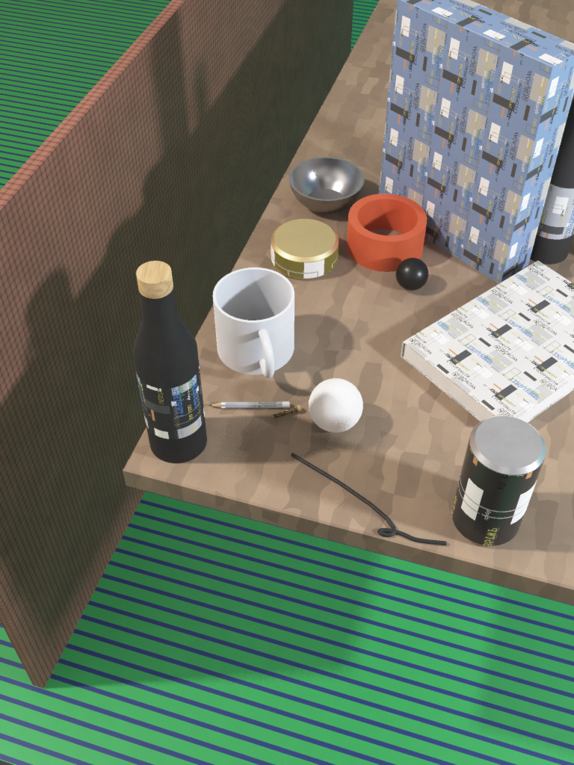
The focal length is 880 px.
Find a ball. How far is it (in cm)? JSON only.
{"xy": [412, 273], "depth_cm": 104.9}
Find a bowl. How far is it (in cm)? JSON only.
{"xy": [326, 184], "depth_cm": 121.3}
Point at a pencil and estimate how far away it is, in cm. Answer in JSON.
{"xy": [252, 405], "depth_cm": 94.4}
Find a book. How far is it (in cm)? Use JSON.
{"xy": [504, 347], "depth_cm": 97.7}
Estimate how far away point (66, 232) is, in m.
1.172
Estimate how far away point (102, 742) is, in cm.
138.6
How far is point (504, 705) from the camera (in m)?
1.427
